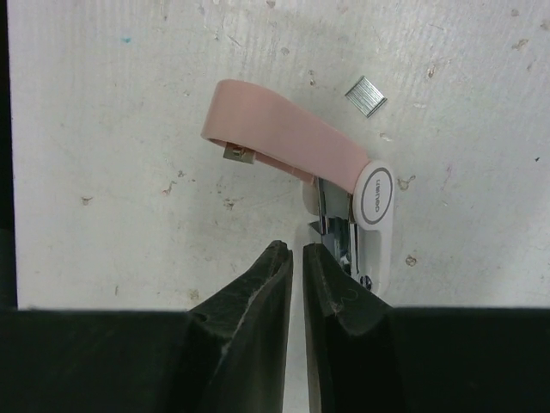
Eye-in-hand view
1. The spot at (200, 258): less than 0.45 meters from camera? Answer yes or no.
Yes
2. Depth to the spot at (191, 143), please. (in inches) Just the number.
6.6
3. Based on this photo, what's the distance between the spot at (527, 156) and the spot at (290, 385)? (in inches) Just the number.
6.4
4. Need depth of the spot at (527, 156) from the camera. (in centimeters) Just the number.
14.2
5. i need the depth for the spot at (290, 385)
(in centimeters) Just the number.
20.4
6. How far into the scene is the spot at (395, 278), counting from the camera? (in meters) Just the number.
0.171
